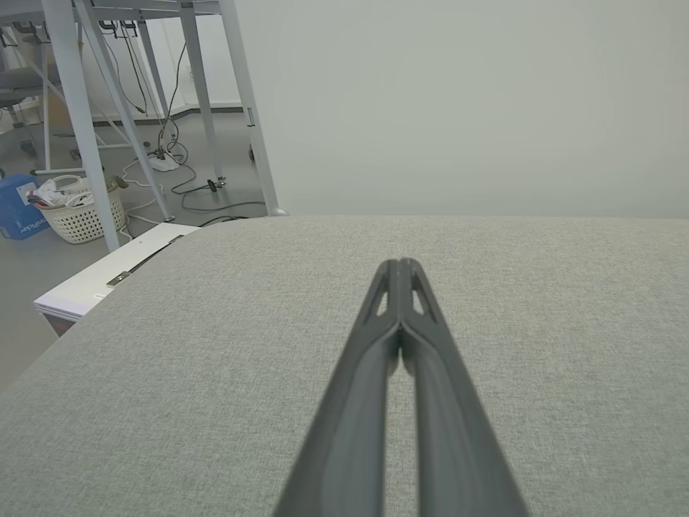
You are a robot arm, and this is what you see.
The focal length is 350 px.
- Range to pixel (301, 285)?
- about 34.9 centimetres
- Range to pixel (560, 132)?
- about 54.8 centimetres
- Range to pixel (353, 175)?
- about 69.7 centimetres
